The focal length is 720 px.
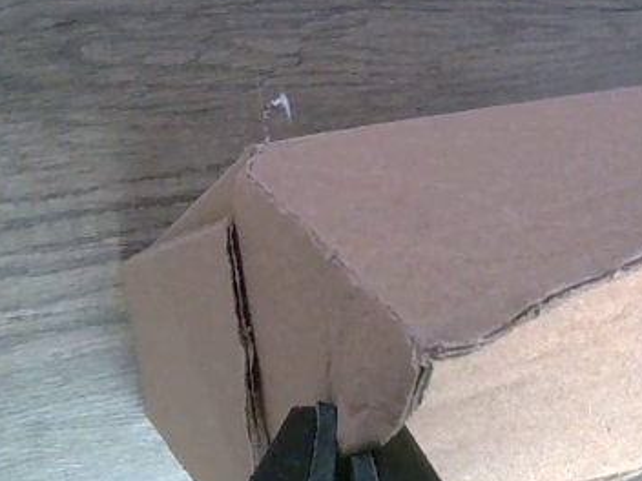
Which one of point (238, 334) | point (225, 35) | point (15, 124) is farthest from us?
point (225, 35)

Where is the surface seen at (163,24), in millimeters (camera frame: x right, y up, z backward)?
(-65, 89, -290)

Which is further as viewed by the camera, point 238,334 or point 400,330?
point 238,334

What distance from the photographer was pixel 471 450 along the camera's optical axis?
128 millimetres

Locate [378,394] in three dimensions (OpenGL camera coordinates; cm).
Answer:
(0.6, -1.6, -7.8)

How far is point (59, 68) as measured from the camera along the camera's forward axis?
0.28 meters

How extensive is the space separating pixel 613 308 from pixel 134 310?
0.590 ft

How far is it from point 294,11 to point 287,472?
268 millimetres

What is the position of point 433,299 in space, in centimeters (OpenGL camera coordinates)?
(1.2, -0.6, -7.4)

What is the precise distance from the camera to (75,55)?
10.94 inches

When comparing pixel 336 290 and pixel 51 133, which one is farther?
pixel 51 133

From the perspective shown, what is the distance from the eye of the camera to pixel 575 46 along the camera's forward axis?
36.4 centimetres

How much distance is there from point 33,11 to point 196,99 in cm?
7.0

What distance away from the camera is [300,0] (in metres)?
0.31

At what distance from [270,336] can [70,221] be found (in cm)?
19.2

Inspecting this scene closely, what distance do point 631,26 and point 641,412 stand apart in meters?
0.30

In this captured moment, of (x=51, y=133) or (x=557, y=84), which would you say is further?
(x=557, y=84)

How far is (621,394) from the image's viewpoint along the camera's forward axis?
0.14m

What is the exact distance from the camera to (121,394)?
0.28m

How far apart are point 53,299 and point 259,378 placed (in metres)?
0.18

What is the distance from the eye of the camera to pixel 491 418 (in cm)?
12.8

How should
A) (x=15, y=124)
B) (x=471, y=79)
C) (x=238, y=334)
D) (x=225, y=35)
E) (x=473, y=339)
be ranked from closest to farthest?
1. (x=473, y=339)
2. (x=238, y=334)
3. (x=15, y=124)
4. (x=225, y=35)
5. (x=471, y=79)

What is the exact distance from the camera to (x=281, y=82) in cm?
30.8
